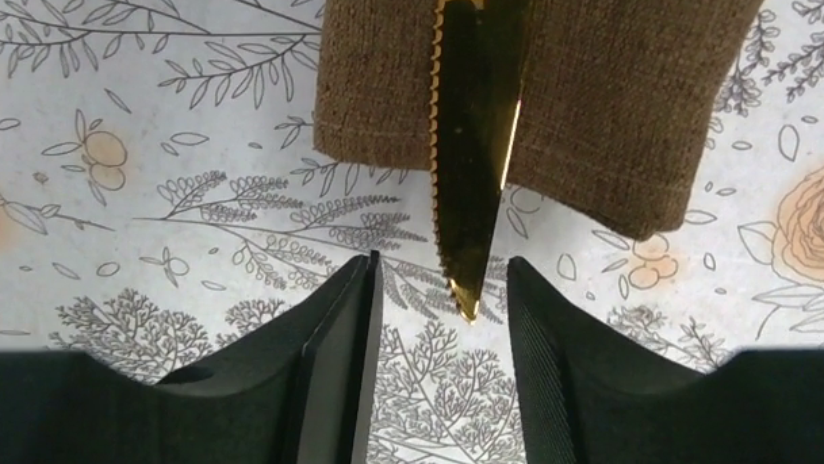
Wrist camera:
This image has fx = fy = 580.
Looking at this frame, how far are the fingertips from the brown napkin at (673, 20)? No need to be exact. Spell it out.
Eight centimetres.

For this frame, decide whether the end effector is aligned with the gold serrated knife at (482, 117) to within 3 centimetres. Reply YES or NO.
NO.

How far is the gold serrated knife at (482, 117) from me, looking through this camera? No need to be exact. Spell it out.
Twelve centimetres.

